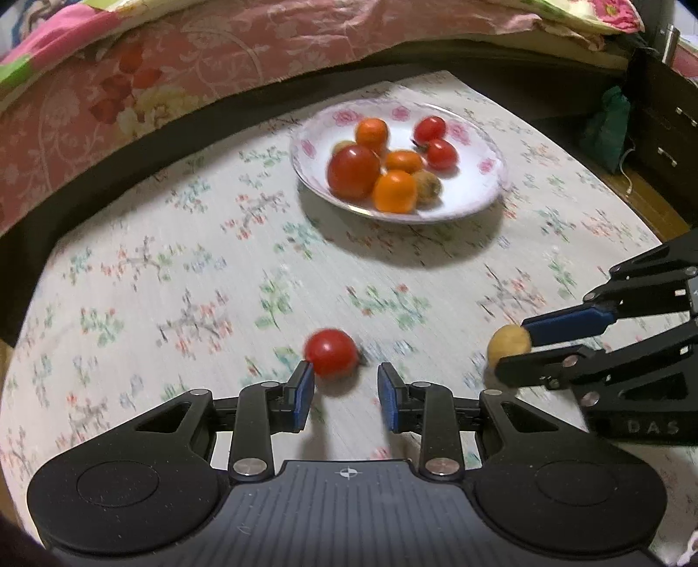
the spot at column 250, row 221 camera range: 0.245 m
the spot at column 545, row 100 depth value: 0.561 m
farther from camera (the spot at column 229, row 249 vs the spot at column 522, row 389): the spot at column 229, row 249
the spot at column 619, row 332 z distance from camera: 0.190 m
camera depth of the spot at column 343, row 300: 0.208 m
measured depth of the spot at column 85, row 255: 0.231 m
